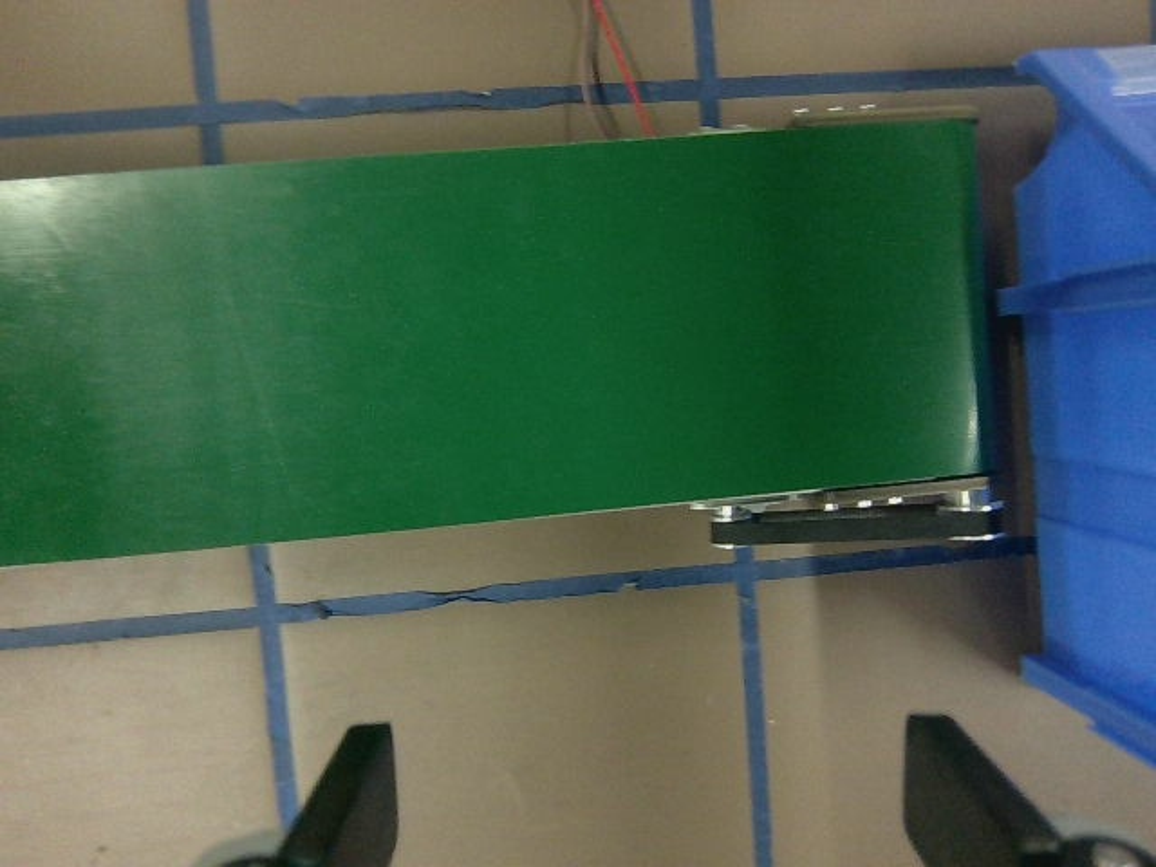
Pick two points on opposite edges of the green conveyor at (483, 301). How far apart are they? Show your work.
Physical span ≈ 14.7 cm
Edges: (473, 153), (498, 518)
Span in pixels = √((498 - 473)² + (518 - 153)²) = 366 px
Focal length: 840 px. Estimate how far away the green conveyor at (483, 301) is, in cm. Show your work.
Distance from the camera = focal length · physical span / span in pixels = 840 · 14.7 / 366 = 33.7 cm
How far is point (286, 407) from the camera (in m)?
0.34
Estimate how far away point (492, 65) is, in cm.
40.0
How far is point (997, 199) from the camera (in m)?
0.42
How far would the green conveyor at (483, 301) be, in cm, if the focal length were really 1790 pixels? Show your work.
Distance from the camera = focal length · physical span / span in pixels = 1790 · 14.7 / 366 = 71.9 cm
